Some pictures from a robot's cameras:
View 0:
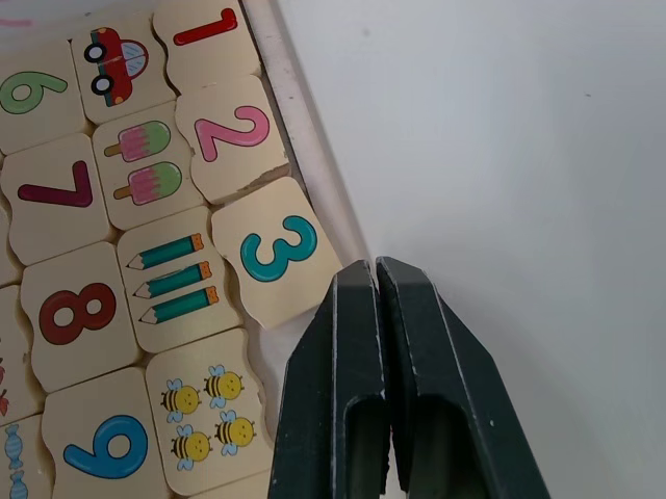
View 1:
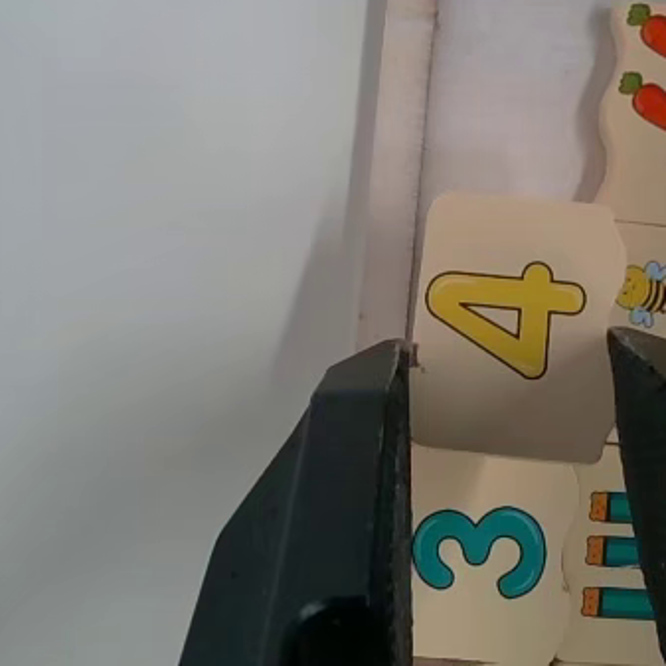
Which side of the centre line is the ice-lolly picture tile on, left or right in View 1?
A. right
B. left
A
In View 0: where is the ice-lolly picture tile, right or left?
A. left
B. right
A
